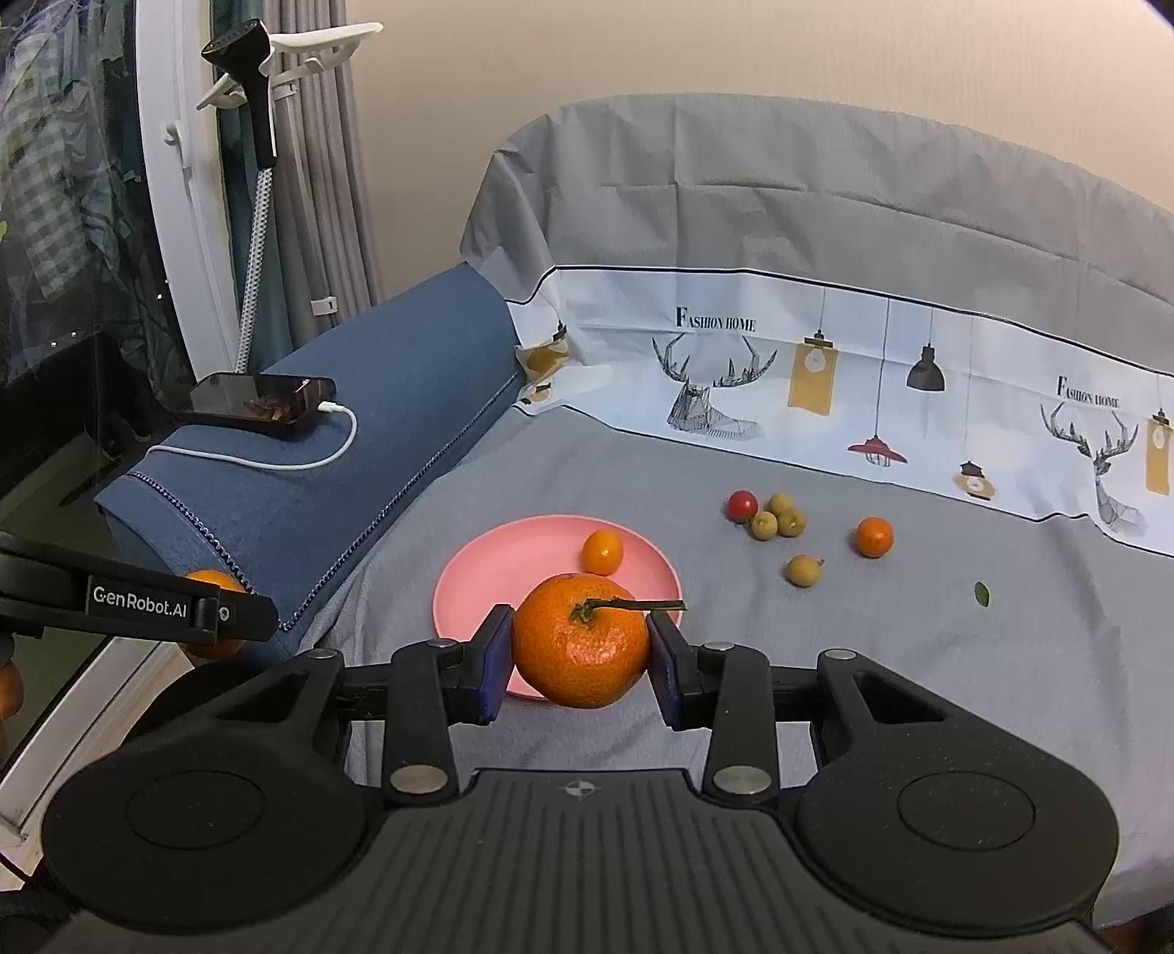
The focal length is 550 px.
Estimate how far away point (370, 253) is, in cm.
105.8
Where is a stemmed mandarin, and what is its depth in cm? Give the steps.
Location: (580, 638)
Opposite edges: (558, 574), (601, 707)
Apparent span = √((601 − 558)² + (707 − 574)²) = 140 px
Actual span ≈ 3.4 cm
Depth = focal length × actual span / apparent span = 550 × 3.4 / 140 = 13.4 cm
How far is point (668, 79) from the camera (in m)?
0.693
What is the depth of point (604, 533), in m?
0.474
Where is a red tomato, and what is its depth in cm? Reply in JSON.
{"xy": [741, 504], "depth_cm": 53.1}
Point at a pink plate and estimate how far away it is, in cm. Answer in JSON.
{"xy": [499, 565], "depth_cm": 47.7}
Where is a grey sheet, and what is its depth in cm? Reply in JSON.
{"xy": [917, 660], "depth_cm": 37.3}
